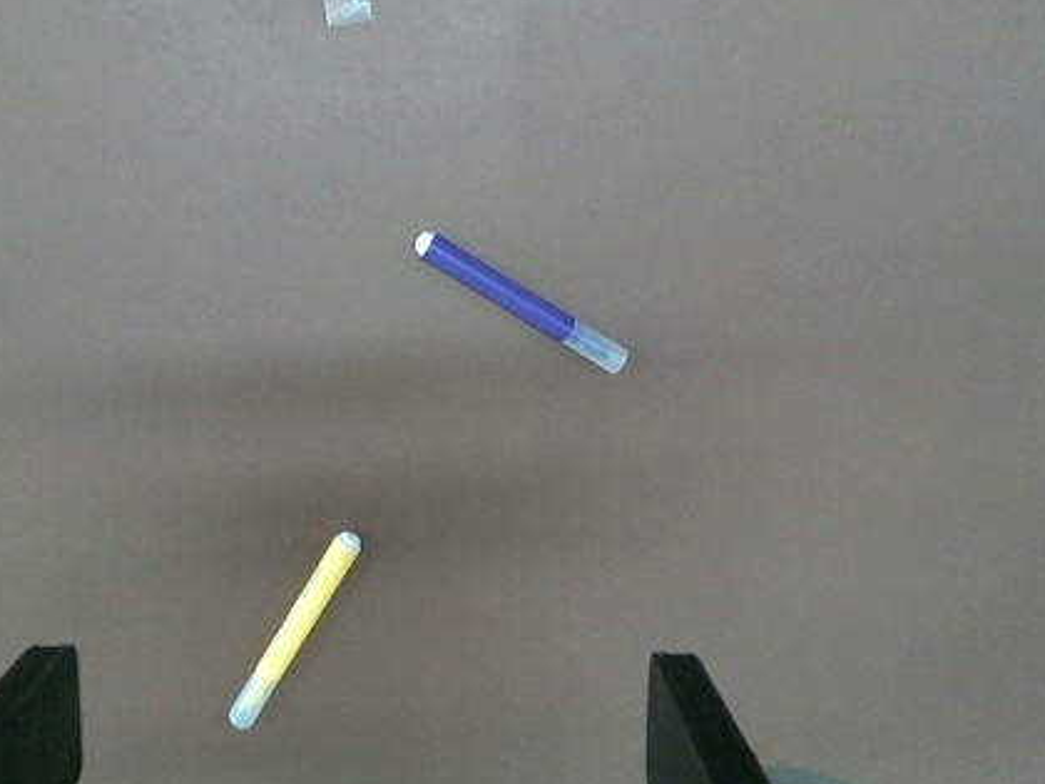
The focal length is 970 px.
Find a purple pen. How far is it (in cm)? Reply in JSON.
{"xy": [434, 247], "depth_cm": 52.5}
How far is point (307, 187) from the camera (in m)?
0.519
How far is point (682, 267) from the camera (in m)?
0.534
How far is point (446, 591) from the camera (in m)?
0.557
